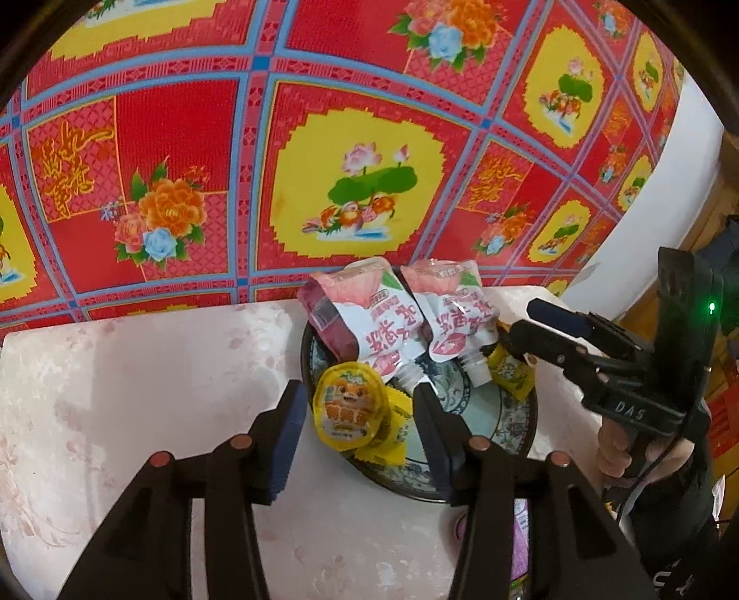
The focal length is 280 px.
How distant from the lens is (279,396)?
0.153 metres

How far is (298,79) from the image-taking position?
99 millimetres

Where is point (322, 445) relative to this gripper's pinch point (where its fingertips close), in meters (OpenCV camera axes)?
(-0.019, 0.036, 0.010)

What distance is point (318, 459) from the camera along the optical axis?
0.135m

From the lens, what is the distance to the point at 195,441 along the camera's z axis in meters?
0.120

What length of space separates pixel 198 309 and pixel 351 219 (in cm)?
12.3

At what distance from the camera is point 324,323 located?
153 mm

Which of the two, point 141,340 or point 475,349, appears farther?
point 475,349

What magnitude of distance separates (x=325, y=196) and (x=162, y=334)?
138 millimetres

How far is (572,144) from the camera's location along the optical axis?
0.173 meters

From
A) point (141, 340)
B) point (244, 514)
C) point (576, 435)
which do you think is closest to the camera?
point (244, 514)

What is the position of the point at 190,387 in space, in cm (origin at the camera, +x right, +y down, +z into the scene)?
(-9.6, 4.2, 13.8)

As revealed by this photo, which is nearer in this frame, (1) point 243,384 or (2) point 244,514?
(2) point 244,514

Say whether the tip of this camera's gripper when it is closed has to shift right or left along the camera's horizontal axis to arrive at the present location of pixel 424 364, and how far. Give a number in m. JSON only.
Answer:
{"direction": "right", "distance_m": 0.045}

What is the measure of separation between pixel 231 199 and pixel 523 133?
0.215 meters

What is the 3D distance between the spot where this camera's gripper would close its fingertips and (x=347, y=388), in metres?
0.008

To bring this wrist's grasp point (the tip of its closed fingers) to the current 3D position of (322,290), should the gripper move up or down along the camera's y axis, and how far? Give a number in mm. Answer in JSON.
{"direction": "up", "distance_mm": 47}

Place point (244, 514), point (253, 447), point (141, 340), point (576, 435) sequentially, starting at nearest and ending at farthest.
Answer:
point (244, 514), point (253, 447), point (141, 340), point (576, 435)

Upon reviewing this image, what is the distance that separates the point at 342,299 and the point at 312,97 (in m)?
0.109

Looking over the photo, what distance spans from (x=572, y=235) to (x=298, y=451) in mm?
415

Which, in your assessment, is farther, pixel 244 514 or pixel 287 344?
pixel 287 344

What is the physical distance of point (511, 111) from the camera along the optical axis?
0.461ft

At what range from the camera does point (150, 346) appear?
0.472 feet

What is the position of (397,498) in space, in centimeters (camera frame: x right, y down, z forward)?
(2.1, 10.1, 13.0)

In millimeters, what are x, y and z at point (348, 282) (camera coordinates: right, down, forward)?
(-6, -18, 157)

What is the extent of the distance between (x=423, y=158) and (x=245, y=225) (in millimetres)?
121

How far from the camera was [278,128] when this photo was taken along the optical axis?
0.388 ft
